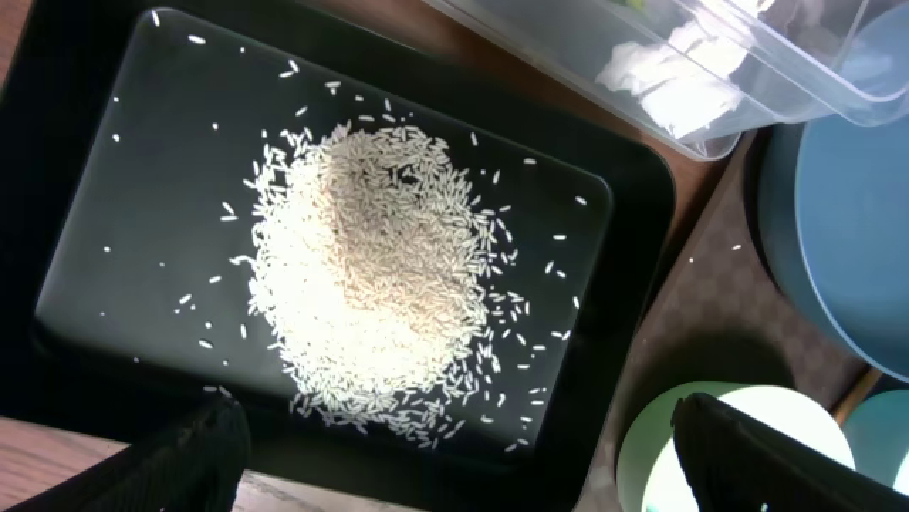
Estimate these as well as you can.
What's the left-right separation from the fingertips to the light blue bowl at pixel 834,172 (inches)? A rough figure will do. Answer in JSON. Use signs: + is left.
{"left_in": -9}
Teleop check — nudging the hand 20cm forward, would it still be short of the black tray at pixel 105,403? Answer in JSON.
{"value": false}
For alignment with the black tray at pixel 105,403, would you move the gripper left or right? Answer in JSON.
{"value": "left"}
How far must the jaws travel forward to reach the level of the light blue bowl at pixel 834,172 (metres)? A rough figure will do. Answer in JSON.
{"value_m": 0.20}
